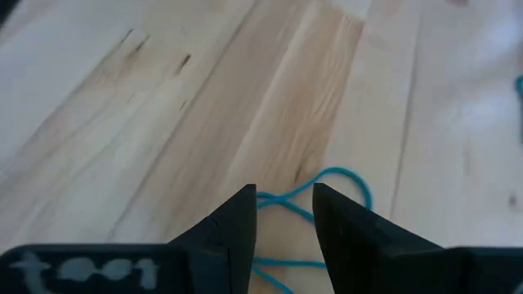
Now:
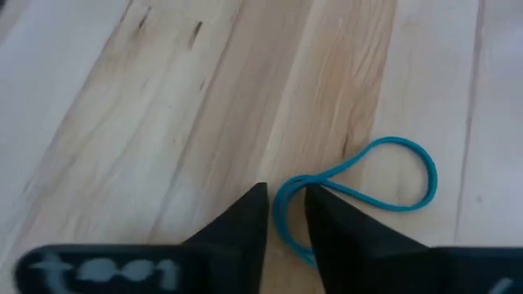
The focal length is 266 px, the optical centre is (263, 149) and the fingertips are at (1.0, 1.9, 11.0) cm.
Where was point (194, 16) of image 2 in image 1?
[185, 49]
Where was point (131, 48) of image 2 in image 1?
[123, 67]
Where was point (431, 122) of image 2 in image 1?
[369, 160]
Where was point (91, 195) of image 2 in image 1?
[60, 189]
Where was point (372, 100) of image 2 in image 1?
[324, 137]
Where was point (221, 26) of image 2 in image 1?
[206, 61]
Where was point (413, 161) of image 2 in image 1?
[355, 189]
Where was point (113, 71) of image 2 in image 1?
[104, 84]
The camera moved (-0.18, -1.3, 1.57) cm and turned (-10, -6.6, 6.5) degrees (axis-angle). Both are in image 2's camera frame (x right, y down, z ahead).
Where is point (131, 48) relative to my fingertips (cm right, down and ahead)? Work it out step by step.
In image 1: (123, 67)
Lens distortion: small
With the camera's turn undone = (123, 67) rotated by (10, 6.6, -6.5) degrees = (142, 34)
Disparity in y = 34 − 48 = -14 px
Pixels from centre = 34 − 149 = -115 px
Depth = (focal length × move down − pixels from centre × move ahead) / disparity = (266 × (-1.3) − (-115) × 1.57) / (-14) = (-345.8 − (-180.55)) / (-14) = -165.25 / (-14) = 11.8 cm
Right of the camera = (x − centre x) × depth / focal length = (131 − 263) × 11.8 / 266 = -5.9 cm
Down from the camera = (y − centre y) × depth / focal length = (48 − 149) × 11.8 / 266 = -4.5 cm
From the fingertips = (right, down, depth) − fingertips = (-5.9, -4.5, 11.8) − (1.0, 1.9, 11.0) = (-6.9, -6.4, 0.8) cm
Between the fingers? no
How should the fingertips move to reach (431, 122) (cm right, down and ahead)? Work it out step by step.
In image 1: (369, 160)
Lens distortion: small
With the camera's turn undone = (369, 160) rotated by (10, 6.6, -6.5) degrees = (406, 98)
Disparity in x = 406 − 431 = -25 px
Pixels from centre = 406 − 263 = 143 px
Depth = (focal length × move right − pixels from centre × move ahead) / disparity = (266 × (-0.18) − 143 × 1.57) / (-25) = (-47.88 − 224.51) / (-25) = -272.39 / (-25) = 10.9 cm
Right of the camera = (x − centre x) × depth / focal length = (431 − 263) × 10.9 / 266 = 6.9 cm
Down from the camera = (y − centre y) × depth / focal length = (122 − 149) × 10.9 / 266 = -1.1 cm
From the fingertips = (right, down, depth) − fingertips = (6.9, -1.1, 10.9) − (1.0, 1.9, 11.0) = (5.9, -3.0, -0.1) cm
Between the fingers? no
